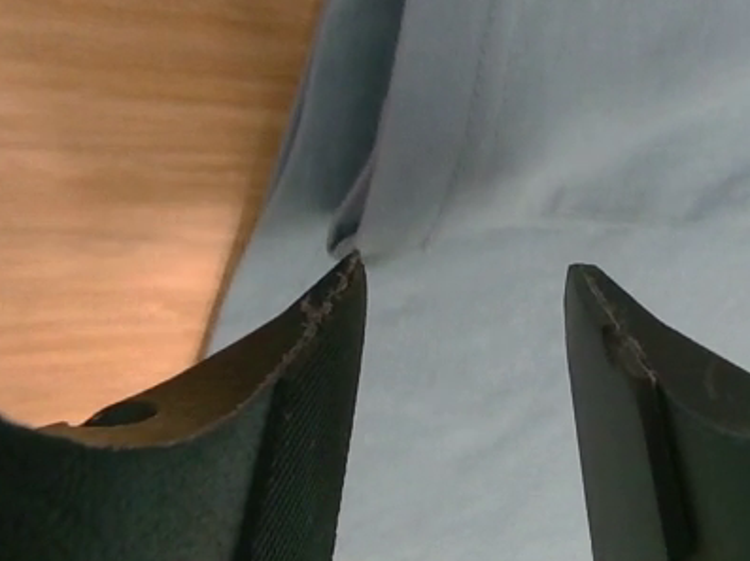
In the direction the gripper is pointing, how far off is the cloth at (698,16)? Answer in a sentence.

Projected onto the approach axis, the distance from the fingertips to the cloth at (698,16) comes to 2.4 inches.

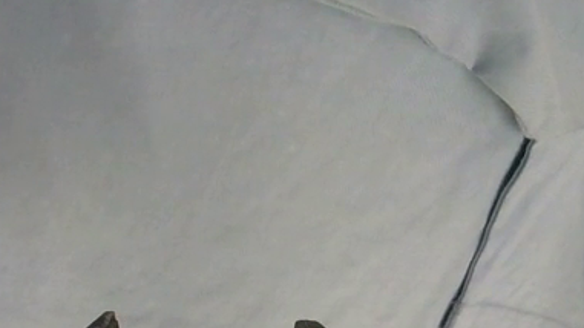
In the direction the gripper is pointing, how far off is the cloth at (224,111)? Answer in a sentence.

Projected onto the approach axis, the distance from the fingertips to the cloth at (224,111) comes to 4.0 inches.

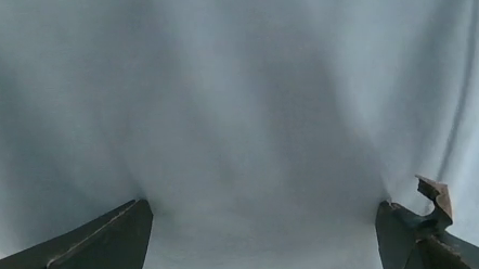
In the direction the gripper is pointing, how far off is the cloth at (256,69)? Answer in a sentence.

Projected onto the approach axis, the distance from the fingertips to the cloth at (256,69) comes to 1.2 inches.

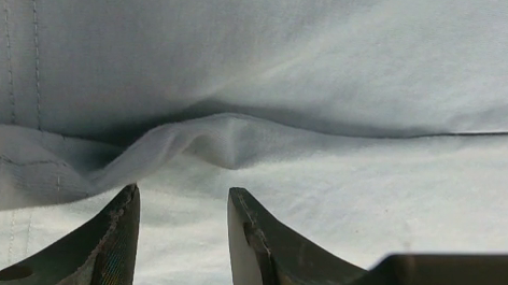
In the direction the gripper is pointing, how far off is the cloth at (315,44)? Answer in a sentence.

Projected onto the approach axis, the distance from the fingertips to the cloth at (315,44) comes to 1.1 inches.

